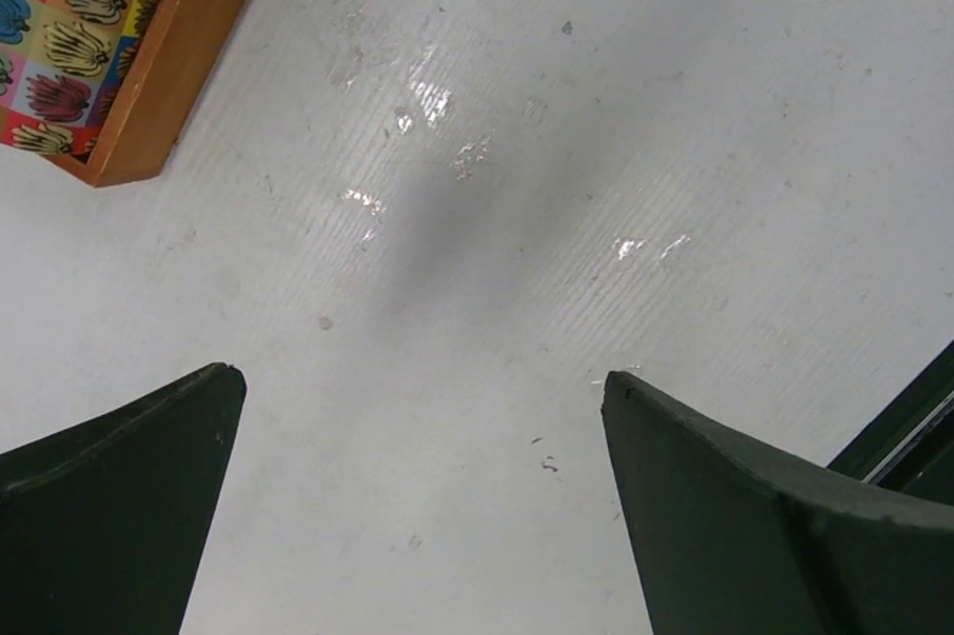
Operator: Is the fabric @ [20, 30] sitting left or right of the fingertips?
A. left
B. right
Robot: A. left
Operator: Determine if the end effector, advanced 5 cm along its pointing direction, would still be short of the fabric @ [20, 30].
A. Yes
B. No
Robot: A. Yes
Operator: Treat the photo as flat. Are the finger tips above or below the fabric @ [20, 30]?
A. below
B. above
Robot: A. below
